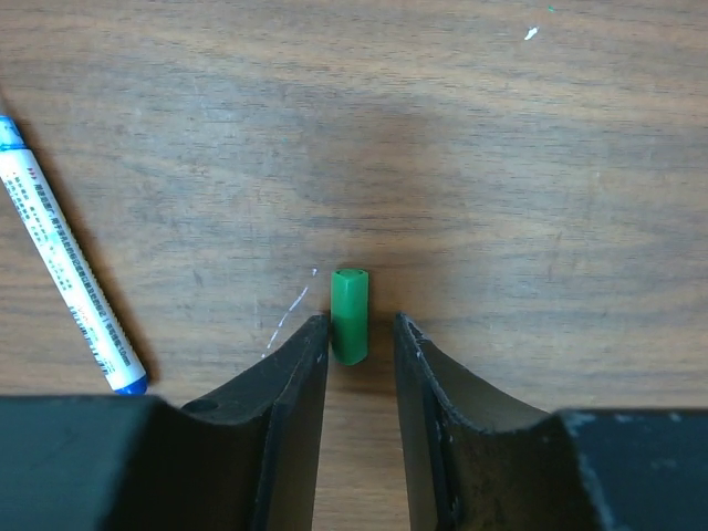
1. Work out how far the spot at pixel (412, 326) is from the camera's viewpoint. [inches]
5.1
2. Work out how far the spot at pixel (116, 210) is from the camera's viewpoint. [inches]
5.9
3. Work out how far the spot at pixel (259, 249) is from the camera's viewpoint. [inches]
5.9
